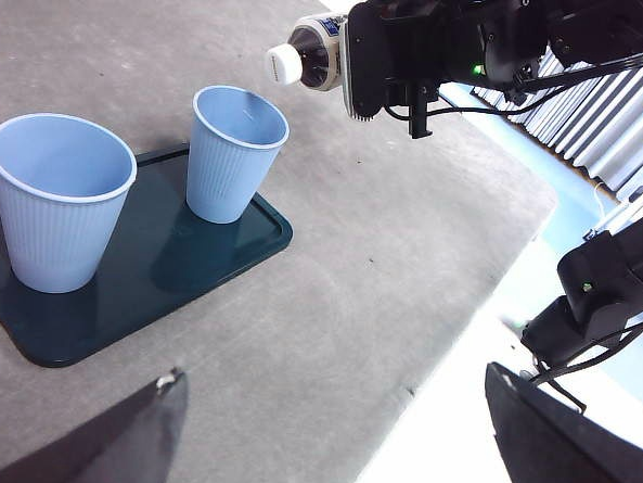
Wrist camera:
[request] Which word, right or left, makes 'the blue cup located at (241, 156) is not to the ___ of the gripper' true from the camera's view? Answer in JSON.
[reply] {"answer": "right"}
[request] If the arm jogs its gripper a bit to the right in the camera image, does that move it away from or toward the blue cup? Answer in JSON.
[reply] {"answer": "away from"}
[request] A scanner reads this picture one horizontal line at a time, beginning with the top line. Which of the blue cup or the bottle located at (309, 60) does it reach first? Answer in JSON.
[reply] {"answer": "the bottle"}
